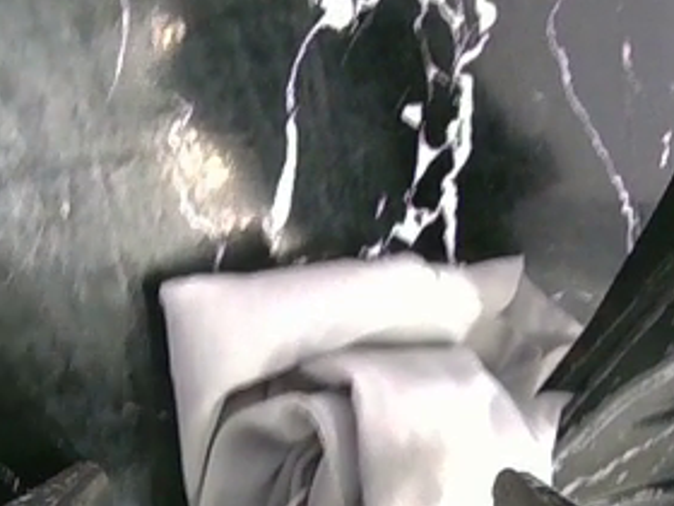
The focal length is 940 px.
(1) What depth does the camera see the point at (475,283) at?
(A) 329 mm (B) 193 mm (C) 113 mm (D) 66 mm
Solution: B
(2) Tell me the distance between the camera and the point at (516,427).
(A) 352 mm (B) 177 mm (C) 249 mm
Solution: B
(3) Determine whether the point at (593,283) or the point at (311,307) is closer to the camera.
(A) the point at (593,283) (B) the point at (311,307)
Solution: B
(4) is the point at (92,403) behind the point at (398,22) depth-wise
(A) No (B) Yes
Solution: A
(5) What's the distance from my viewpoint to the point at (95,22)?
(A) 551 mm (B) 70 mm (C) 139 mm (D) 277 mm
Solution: C
